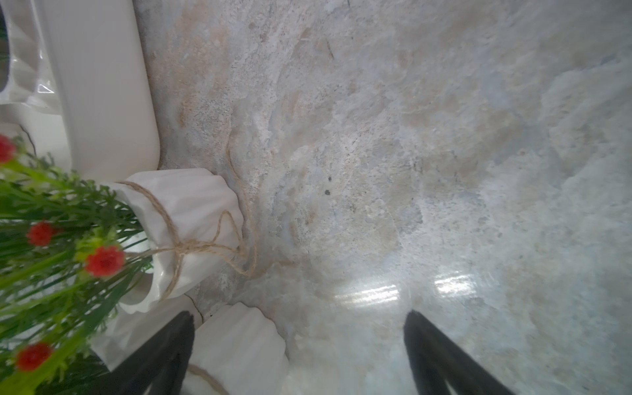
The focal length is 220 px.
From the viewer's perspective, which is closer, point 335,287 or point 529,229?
point 529,229

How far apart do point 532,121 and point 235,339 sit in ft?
0.851

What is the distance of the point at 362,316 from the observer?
7.58 inches

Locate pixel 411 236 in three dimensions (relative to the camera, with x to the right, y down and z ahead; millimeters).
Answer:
(83, 27, 168)

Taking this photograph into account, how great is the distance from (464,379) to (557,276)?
0.464ft

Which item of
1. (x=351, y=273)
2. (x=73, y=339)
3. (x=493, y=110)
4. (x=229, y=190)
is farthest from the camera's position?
(x=229, y=190)

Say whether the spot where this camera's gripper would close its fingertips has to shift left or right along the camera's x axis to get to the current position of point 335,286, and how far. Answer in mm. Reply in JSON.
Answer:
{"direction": "right", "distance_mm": 28}

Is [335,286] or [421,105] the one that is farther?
[335,286]

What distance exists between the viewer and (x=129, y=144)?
0.194 meters

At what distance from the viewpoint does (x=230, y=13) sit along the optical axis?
188 millimetres

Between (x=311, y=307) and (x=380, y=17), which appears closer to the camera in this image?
(x=380, y=17)

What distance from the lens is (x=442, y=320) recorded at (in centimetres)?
17.0

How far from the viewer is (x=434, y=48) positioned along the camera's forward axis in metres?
0.144

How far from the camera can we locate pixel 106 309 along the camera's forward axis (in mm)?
113

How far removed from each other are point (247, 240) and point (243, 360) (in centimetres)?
9.4

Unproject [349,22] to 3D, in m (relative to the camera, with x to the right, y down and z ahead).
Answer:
(0.033, -0.117, 0.158)

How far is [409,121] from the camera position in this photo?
0.156 m

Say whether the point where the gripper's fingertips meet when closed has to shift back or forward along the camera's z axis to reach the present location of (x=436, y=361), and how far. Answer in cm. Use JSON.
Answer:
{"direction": "back", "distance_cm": 2.1}

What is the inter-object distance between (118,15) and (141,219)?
0.181 metres

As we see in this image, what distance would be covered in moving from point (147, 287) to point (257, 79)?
0.564 feet

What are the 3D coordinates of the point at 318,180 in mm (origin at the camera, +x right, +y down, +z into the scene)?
(13, -13, 186)

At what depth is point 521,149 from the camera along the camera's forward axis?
13.7 centimetres

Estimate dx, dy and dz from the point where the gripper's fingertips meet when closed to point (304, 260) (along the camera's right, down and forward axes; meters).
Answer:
(0.001, 0.003, 0.108)

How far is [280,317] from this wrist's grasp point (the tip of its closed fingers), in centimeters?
14.4

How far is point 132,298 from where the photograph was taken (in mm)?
158

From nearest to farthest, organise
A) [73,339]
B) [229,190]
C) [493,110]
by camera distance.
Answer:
[73,339] → [493,110] → [229,190]

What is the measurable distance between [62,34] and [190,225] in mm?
155
